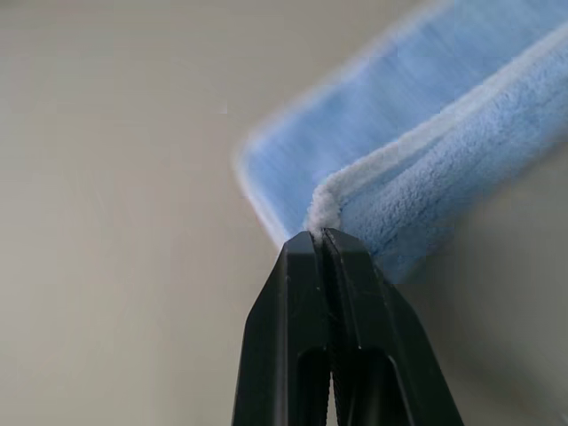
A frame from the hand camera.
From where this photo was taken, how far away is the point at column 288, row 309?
Looks like 0.064 m.
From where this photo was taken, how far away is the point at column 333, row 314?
Looks like 0.073 m.
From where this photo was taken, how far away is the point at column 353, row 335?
Looks like 0.061 m.
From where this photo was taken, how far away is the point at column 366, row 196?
Looks like 0.110 m.
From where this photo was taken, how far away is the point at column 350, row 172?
Looks like 0.110 m.
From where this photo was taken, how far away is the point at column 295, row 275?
Looks like 0.070 m.
